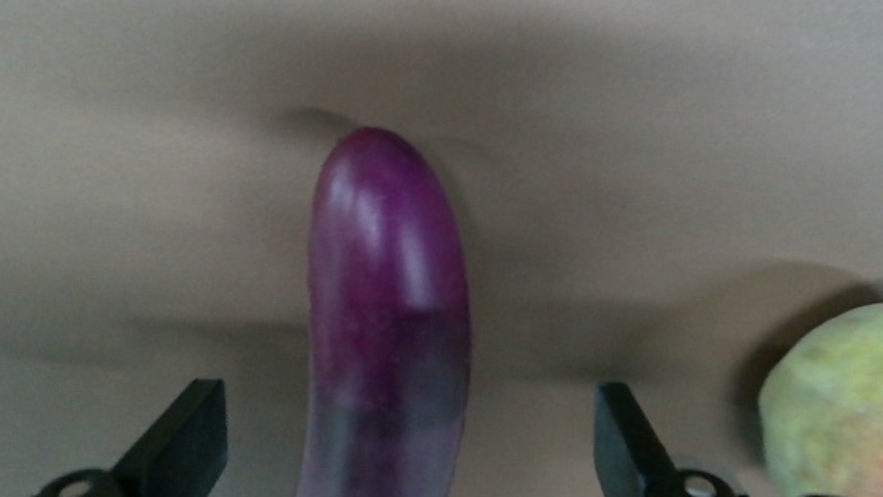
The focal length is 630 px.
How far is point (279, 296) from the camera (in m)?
0.174
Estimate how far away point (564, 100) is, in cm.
16.4
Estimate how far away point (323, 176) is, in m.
0.149
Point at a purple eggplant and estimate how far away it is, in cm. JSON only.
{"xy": [390, 320], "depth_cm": 14.4}
